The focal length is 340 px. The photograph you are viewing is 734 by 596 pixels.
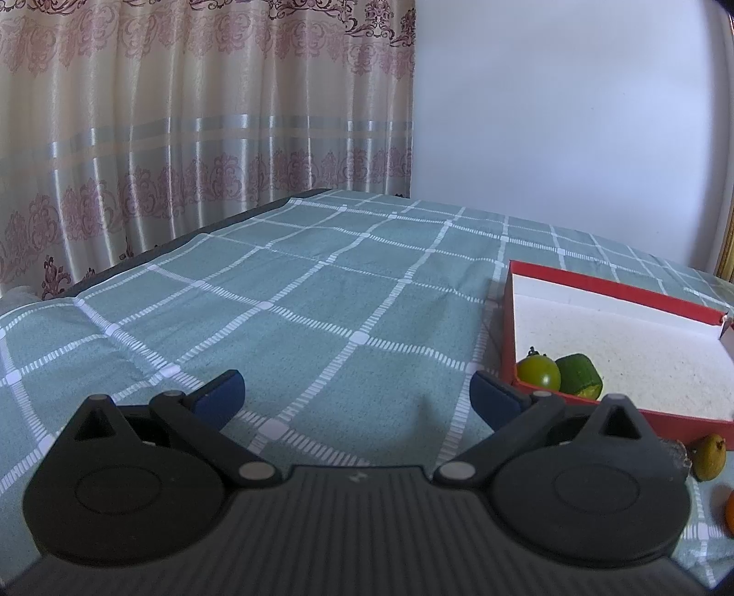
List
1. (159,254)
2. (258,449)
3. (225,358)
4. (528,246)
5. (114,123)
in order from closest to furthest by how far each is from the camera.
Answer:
(258,449)
(225,358)
(159,254)
(528,246)
(114,123)

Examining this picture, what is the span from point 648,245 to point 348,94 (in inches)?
44.27

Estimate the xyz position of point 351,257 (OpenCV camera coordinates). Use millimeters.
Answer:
(-7, -37, 384)

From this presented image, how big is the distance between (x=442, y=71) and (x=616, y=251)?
37.67 inches

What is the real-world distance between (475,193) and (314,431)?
1.174m

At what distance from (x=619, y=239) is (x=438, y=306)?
0.987 metres

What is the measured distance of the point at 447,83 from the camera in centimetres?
106.6

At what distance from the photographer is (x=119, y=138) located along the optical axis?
56.4 cm

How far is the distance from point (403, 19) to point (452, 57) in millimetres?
275

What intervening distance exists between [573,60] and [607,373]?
1093 millimetres

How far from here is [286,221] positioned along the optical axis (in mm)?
505

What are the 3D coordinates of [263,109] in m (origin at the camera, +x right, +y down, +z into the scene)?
(-0.263, -0.503, 0.829)

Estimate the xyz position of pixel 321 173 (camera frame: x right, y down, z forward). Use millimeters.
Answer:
(-108, -347, 974)

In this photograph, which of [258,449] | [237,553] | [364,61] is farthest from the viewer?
[364,61]

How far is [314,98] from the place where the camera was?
34.40 inches

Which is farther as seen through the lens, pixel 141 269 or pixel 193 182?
pixel 193 182

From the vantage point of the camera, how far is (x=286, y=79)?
0.827 metres

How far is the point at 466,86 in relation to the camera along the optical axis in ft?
3.374

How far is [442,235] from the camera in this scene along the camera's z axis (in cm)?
46.3

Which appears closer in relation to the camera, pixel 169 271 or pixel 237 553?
pixel 237 553

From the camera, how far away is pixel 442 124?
3.764ft

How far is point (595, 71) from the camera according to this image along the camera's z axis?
2.341 feet

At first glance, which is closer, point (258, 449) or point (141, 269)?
point (258, 449)
